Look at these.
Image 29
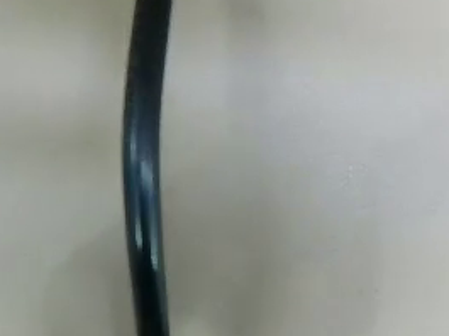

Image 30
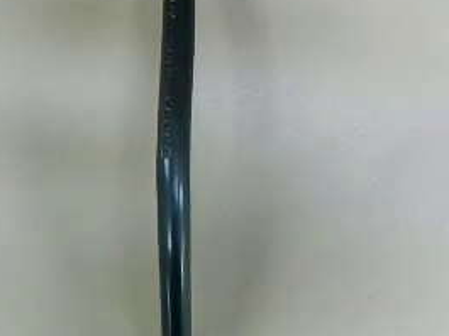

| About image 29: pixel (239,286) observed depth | 13.7 cm |
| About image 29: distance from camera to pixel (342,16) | 12.9 cm |
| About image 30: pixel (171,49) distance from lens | 13.3 cm |
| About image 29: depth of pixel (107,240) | 13.3 cm |
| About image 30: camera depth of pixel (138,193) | 14.2 cm |
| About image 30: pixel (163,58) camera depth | 13.4 cm |
